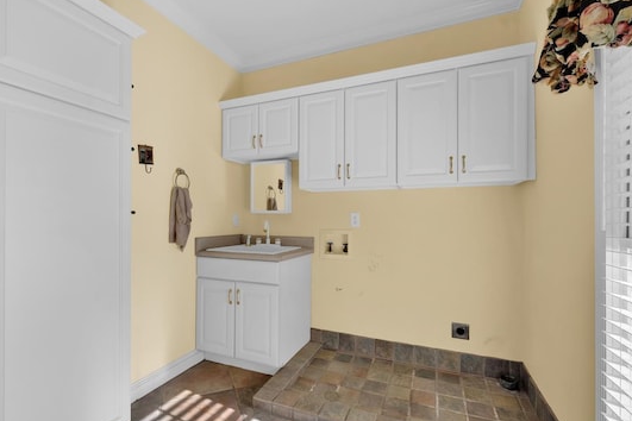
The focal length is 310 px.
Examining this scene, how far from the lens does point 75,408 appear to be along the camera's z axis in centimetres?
139

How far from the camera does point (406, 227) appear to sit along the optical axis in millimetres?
2506

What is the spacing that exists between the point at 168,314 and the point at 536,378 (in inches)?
97.4

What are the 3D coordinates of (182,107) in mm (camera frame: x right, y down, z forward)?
(-1057, -811, 2368)

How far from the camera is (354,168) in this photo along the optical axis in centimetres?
233

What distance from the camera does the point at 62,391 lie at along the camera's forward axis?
4.41 ft

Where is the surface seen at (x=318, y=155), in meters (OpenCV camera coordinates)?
(0.01, -0.44, 2.44)

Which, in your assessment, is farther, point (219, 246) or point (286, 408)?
point (219, 246)

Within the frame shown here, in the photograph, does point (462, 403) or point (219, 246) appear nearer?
point (462, 403)

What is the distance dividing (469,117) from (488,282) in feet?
3.91

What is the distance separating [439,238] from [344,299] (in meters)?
0.94

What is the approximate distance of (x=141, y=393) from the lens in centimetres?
199

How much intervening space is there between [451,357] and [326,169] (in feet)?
5.63

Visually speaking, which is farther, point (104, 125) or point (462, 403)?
point (462, 403)

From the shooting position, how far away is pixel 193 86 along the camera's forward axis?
8.17 ft

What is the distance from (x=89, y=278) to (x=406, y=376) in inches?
85.0

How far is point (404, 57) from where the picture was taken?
2564mm

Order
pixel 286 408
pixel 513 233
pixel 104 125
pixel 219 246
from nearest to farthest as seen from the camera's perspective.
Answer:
pixel 104 125
pixel 286 408
pixel 513 233
pixel 219 246

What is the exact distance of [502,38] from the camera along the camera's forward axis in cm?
232

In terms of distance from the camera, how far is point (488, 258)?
230cm

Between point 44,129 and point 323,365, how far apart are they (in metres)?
2.30

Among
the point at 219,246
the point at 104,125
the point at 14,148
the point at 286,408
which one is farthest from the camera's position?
the point at 219,246

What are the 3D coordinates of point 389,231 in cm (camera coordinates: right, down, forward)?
(60, 17, 255)
